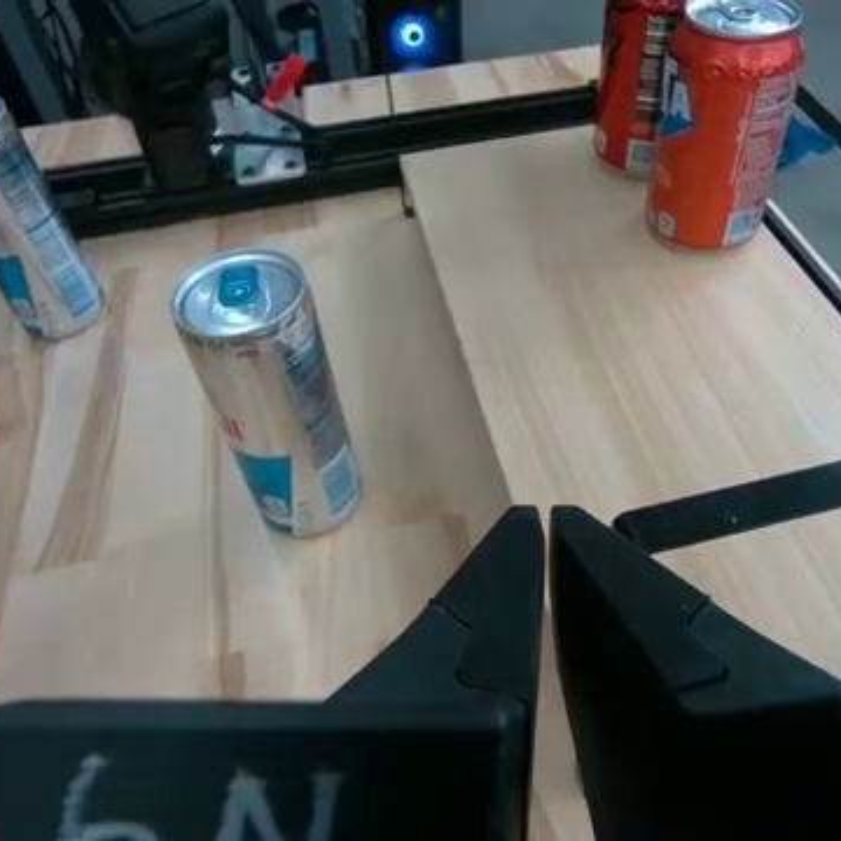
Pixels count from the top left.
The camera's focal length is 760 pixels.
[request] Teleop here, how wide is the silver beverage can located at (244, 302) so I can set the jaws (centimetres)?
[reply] 4.7
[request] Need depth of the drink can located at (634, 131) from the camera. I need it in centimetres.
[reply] 45.3
